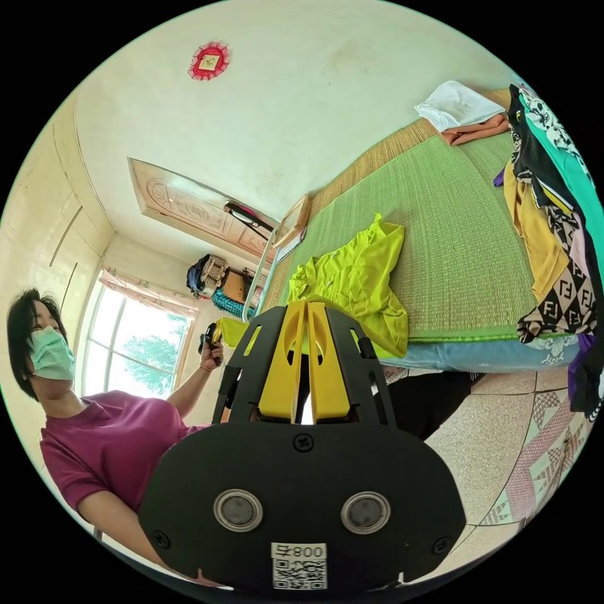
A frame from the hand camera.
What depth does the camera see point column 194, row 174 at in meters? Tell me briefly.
1.05 metres or so.

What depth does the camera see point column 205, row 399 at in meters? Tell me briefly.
2.69 metres or so.

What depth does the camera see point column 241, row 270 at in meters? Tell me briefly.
2.64 metres or so.

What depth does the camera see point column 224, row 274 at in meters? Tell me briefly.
2.31 metres or so.

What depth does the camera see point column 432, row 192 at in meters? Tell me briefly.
0.35 metres or so.

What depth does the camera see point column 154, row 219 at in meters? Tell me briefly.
1.66 metres or so.

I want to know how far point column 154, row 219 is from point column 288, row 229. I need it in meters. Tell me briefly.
Just about 2.00 metres.

